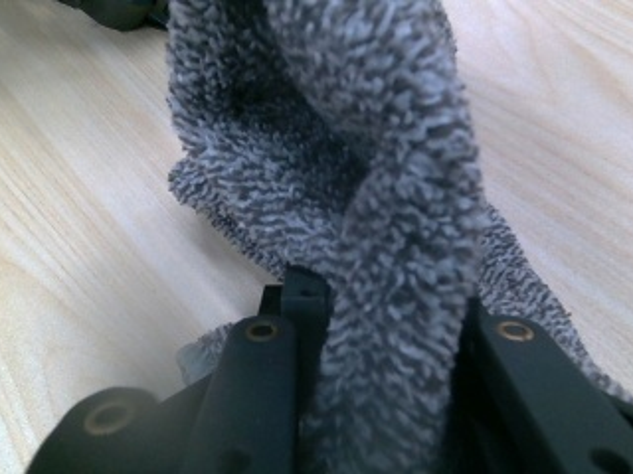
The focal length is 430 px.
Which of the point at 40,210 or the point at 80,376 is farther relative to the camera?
the point at 40,210

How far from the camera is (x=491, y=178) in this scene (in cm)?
13.1

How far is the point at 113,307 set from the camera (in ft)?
0.420

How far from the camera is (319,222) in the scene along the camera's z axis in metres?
0.091

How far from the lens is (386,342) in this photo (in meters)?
0.069

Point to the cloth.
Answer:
[370,166]

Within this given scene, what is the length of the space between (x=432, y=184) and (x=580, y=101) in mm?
105

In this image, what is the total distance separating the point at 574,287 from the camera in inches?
4.63

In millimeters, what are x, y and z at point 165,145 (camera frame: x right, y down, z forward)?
(-51, -31, 146)

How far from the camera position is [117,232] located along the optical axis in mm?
136

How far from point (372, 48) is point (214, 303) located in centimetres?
8.6

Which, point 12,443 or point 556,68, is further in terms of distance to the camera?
point 556,68

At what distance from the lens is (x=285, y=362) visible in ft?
0.216

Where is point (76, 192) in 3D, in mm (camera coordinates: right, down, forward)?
(-80, -15, 143)

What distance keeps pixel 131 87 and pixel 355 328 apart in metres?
0.131

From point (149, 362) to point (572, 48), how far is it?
169mm

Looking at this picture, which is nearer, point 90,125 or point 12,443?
point 12,443

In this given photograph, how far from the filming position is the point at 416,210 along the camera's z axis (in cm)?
6.6
